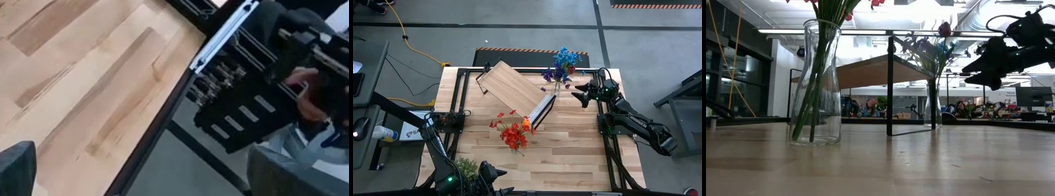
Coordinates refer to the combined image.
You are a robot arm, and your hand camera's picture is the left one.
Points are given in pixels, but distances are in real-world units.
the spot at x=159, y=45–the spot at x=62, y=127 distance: 24.5 centimeters
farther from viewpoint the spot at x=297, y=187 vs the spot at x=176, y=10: The spot at x=176, y=10
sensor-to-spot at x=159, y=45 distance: 58.4 centimeters
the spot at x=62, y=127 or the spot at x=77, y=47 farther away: The spot at x=77, y=47
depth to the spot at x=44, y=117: 39.5 centimeters
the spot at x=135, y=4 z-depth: 60.1 centimeters
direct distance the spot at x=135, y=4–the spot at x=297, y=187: 55.5 centimeters
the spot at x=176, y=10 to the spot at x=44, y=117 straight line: 36.4 centimeters
